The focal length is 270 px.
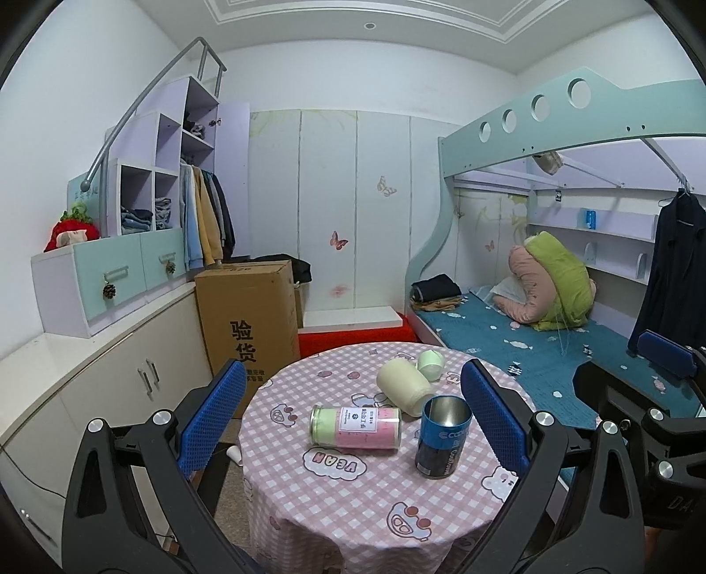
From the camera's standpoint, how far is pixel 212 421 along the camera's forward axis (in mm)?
76

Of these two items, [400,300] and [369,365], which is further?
[400,300]

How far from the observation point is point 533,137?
2.745ft

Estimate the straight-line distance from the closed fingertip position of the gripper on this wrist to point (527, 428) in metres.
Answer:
0.088

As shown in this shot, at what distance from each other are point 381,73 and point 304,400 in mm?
2200

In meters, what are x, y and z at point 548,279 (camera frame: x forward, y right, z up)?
(1.329, 1.173, 0.030)

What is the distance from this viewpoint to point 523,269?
1508 mm

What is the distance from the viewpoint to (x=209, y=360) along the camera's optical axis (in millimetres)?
1226

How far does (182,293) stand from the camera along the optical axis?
1.041m

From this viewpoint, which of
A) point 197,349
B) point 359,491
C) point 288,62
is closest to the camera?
point 359,491

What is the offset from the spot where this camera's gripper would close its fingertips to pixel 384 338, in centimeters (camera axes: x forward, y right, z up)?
(153.9, 19.1, -30.7)

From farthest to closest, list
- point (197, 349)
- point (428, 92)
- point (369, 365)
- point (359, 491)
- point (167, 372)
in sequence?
point (428, 92) > point (197, 349) > point (167, 372) > point (369, 365) > point (359, 491)

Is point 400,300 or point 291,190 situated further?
point 400,300

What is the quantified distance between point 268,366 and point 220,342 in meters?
0.270

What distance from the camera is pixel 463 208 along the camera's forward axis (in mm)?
1911

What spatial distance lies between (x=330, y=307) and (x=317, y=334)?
0.386 m

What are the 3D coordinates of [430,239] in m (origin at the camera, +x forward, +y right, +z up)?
(1.924, 0.568, 0.329)

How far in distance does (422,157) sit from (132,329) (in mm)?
2001

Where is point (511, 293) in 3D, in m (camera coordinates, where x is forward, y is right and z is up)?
(1.603, 1.061, -0.065)

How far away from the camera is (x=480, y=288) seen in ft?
6.541

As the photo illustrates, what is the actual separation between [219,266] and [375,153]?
1.286 meters

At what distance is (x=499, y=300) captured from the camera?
1680 millimetres

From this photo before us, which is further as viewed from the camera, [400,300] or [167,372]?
[400,300]

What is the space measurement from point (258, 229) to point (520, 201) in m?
2.140

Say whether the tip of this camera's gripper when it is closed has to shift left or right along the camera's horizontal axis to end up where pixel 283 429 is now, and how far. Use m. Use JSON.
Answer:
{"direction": "left", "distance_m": 0.123}

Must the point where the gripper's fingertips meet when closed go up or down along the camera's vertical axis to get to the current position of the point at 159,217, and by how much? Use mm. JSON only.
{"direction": "up", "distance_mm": 355}

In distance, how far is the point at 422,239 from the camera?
1.945m
